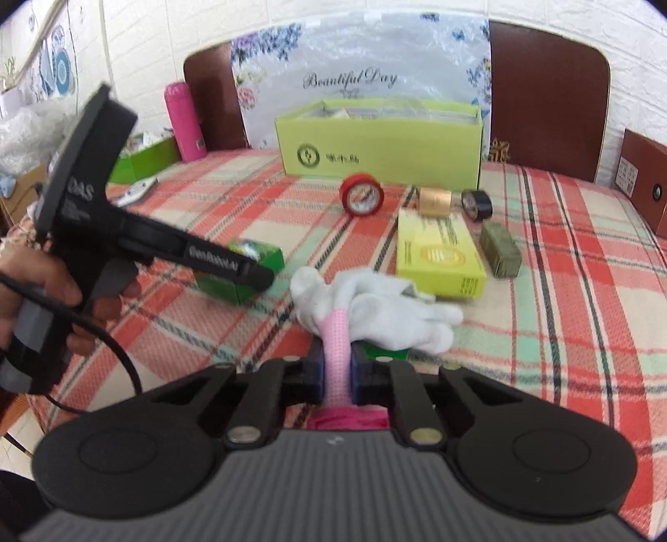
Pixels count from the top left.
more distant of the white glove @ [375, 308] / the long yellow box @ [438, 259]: The long yellow box.
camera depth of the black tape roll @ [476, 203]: 30.0 cm.
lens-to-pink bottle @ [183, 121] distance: 57.9 cm.
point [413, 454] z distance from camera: 5.1 cm.
